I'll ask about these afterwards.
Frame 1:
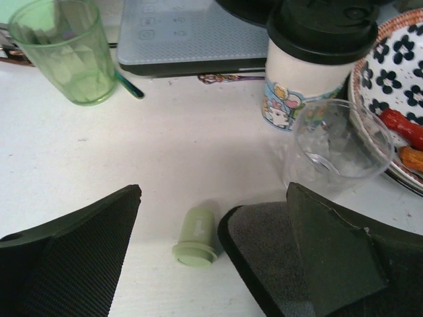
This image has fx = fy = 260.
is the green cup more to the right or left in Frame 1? Left.
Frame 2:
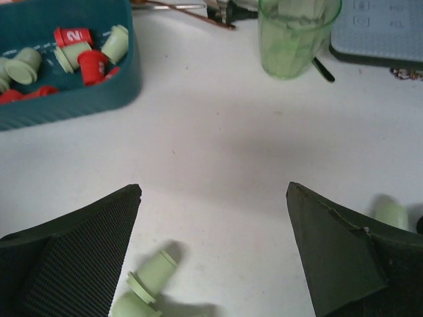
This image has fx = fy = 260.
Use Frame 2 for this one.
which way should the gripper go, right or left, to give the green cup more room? Right.
